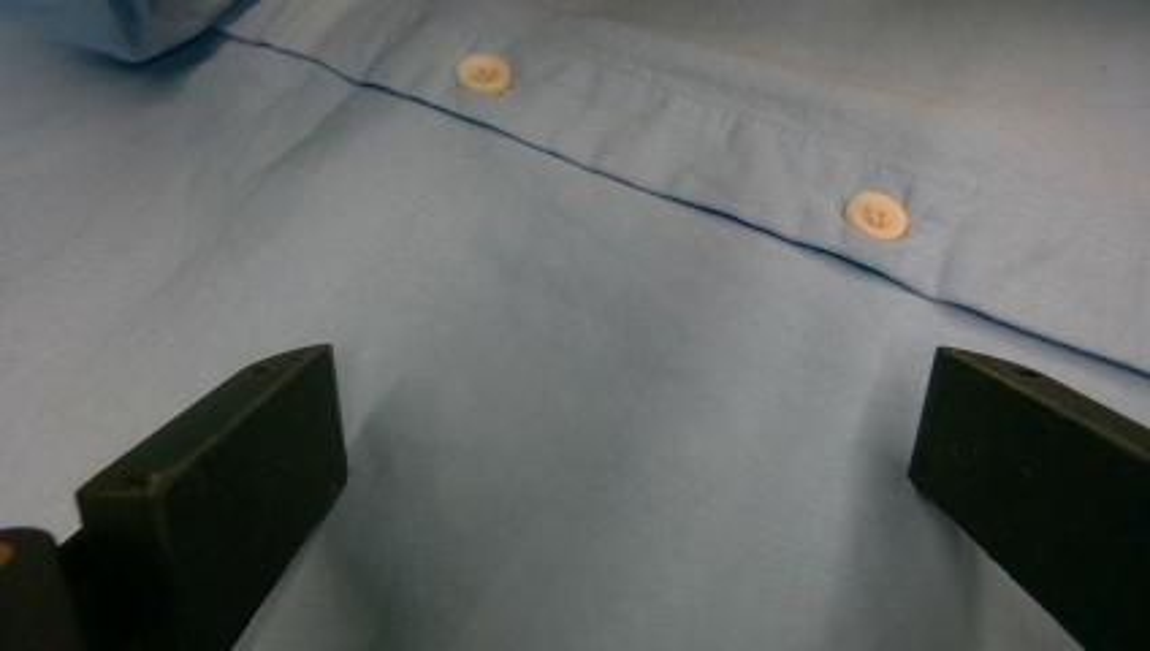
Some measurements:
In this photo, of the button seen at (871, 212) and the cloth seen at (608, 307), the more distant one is the button.
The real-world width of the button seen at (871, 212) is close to 15 millimetres.
